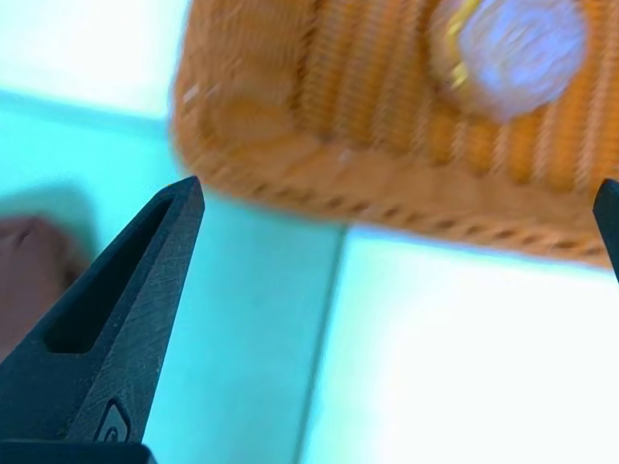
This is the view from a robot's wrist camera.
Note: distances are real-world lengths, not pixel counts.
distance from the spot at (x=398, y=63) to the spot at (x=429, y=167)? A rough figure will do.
Roughly 65 mm
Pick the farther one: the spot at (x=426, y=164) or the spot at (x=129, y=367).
The spot at (x=426, y=164)
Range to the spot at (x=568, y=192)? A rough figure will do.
Roughly 281 mm
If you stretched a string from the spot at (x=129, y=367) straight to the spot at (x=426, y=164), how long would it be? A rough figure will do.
Roughly 235 mm
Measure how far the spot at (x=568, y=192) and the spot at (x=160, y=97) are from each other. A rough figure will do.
Roughly 254 mm
